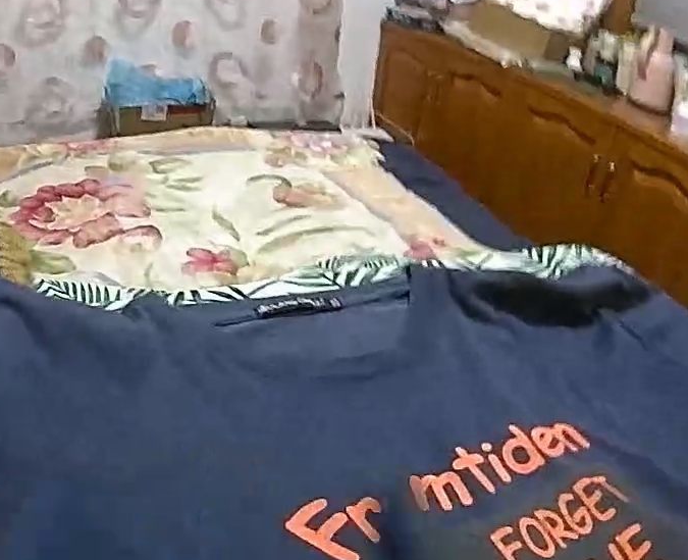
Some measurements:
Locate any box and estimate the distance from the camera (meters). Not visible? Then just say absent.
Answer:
(157, 102), 1.84 m
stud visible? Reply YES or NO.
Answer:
NO.
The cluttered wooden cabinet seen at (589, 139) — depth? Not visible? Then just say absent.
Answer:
Approximately 1.60 m.
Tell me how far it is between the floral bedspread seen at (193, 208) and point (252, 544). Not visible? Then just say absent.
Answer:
It's about 0.91 m.
